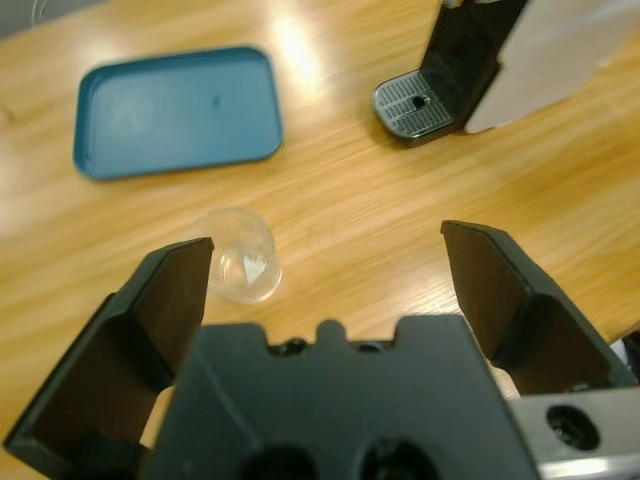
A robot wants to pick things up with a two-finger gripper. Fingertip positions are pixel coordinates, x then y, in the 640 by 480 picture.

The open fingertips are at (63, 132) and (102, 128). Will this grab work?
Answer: Yes

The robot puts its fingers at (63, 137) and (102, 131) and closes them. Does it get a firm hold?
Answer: Yes

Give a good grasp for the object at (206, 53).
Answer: [[159, 156], [161, 192]]

